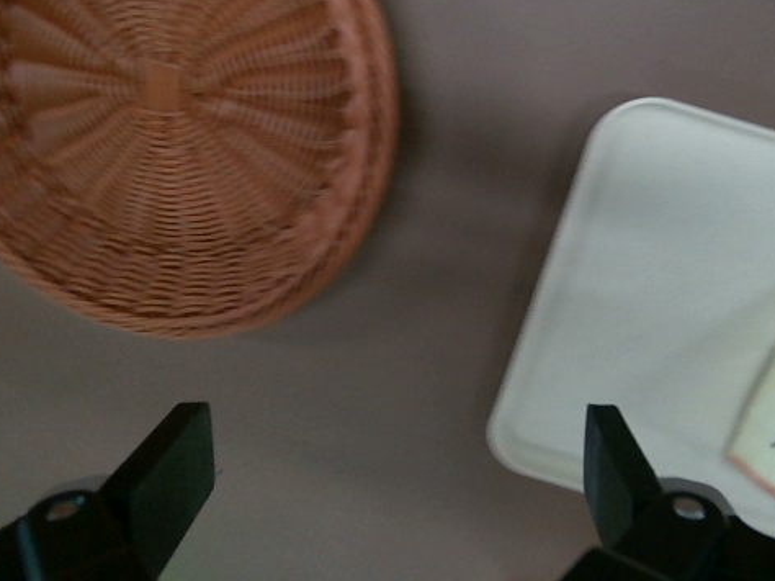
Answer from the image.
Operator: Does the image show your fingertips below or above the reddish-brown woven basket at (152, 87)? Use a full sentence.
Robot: The fingertips appear below the reddish-brown woven basket at (152, 87) in the image.
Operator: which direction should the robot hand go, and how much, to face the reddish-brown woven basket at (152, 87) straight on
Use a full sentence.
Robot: The gripper is lined up with the reddish-brown woven basket at (152, 87) once it moves 6.6 inches to the left and 3.5 inches up.
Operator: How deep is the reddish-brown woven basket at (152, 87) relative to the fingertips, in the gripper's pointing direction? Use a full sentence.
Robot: The remaining forward travel before the fingers are even with the reddish-brown woven basket at (152, 87) is 9.4 inches.
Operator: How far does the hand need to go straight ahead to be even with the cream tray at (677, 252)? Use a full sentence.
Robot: The axial distance from the jaws to the cream tray at (677, 252) is 8.7 inches.
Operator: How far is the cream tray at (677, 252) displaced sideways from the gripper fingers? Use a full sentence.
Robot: Measured sideways from the fingers, the position of the cream tray at (677, 252) is 6.0 inches to the right.
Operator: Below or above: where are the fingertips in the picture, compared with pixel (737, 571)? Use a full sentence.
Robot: The fingertips appear above pixel (737, 571) in the picture.
